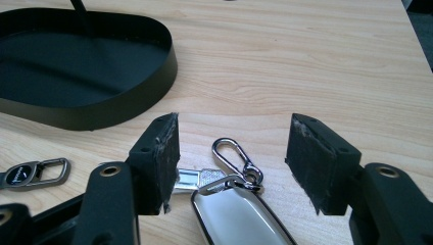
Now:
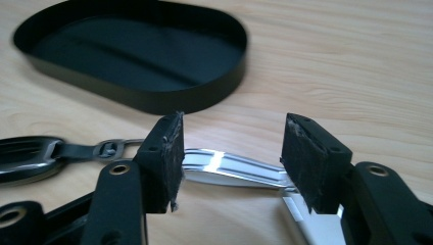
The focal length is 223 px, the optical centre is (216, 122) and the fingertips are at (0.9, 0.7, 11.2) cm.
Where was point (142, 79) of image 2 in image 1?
[68, 94]
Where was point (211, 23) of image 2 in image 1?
[142, 30]
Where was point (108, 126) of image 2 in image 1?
[26, 148]
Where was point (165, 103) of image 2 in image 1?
[91, 116]
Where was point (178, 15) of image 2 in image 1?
[107, 25]
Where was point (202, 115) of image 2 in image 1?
[128, 126]
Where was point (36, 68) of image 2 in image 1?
out of view
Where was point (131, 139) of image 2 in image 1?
[49, 159]
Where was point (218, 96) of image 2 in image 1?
[146, 103]
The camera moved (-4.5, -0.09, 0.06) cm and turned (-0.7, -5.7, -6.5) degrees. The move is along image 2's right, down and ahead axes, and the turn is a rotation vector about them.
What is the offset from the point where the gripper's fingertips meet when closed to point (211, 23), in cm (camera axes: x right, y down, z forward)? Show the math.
Match in image 1: (142, 30)
Lens distortion: small
Without the rotation = (142, 30) rotated by (0.7, 5.7, 6.5) degrees = (176, 23)
Parallax in x = 176 - 211 = -35 px
Pixels from centre = 176 - 216 = -40 px
Depth = (focal length * move right - pixels from centre * move ahead) / parallax = (223 * (-4.5) - (-40) * 0.06) / (-35) = (-1003.5 - (-2.4)) / (-35) = -1001.1 / (-35) = 28.6 cm
Right of the camera = (x - centre x) * depth / focal length = (211 - 216) * 28.6 / 223 = -0.6 cm
Down from the camera = (y - centre y) * depth / focal length = (23 - 122) * 28.6 / 223 = -12.7 cm
From the fingertips = (right, down, depth) - fingertips = (-0.6, -12.7, 28.6) - (0.9, 0.7, 11.2) = (-1.5, -13.4, 17.4) cm
Between the fingers? no
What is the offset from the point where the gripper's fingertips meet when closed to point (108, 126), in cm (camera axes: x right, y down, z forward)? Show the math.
Match in image 1: (26, 148)
Lens distortion: small
Without the rotation = (26, 148) rotated by (0.7, 5.7, 6.5) degrees = (60, 125)
Parallax in x = 60 - 108 = -48 px
Pixels from centre = 60 - 216 = -156 px
Depth = (focal length * move right - pixels from centre * move ahead) / parallax = (223 * (-4.5) - (-156) * 0.06) / (-48) = (-1003.5 - (-9.36)) / (-48) = -994.14 / (-48) = 20.7 cm
Right of the camera = (x - centre x) * depth / focal length = (108 - 216) * 20.7 / 223 = -10.0 cm
Down from the camera = (y - centre y) * depth / focal length = (126 - 122) * 20.7 / 223 = 0.4 cm
From the fingertips = (right, down, depth) - fingertips = (-10.0, 0.4, 20.7) - (0.9, 0.7, 11.2) = (-10.9, -0.3, 9.5) cm
Between the fingers? no
